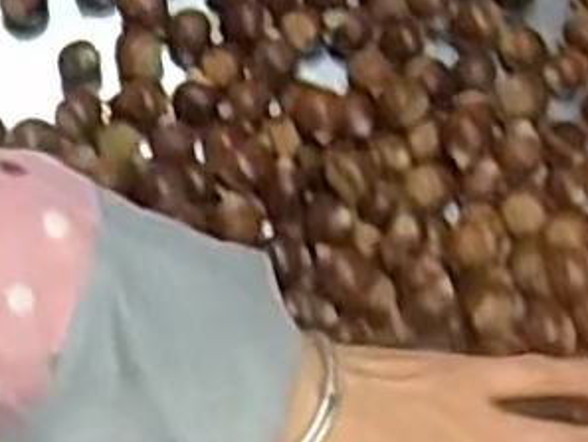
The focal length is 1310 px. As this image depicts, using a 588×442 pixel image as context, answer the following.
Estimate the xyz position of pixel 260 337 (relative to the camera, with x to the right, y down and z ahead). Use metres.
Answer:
(-0.010, 0.036, 0.406)

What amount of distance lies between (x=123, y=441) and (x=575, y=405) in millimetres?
191

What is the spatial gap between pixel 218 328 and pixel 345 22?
23.7 cm

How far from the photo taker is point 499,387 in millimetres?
498

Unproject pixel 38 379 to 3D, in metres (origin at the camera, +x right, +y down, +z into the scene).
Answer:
(-0.075, 0.047, 0.385)

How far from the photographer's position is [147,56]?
58.9 cm

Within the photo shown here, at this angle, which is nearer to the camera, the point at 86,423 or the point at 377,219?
the point at 86,423

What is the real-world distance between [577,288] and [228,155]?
0.507 ft

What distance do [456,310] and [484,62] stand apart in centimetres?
12.9

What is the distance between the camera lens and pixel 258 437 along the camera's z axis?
415 millimetres

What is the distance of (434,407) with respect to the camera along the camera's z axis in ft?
1.575

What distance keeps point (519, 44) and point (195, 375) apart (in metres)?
0.280

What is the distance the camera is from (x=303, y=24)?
604mm

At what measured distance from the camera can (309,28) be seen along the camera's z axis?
0.604m

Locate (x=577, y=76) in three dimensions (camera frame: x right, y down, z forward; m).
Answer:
(0.128, -0.066, 0.601)

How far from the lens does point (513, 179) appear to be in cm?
58.6

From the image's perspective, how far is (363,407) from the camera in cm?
46.2

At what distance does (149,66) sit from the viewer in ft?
1.928

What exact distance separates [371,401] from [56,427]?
0.122 metres
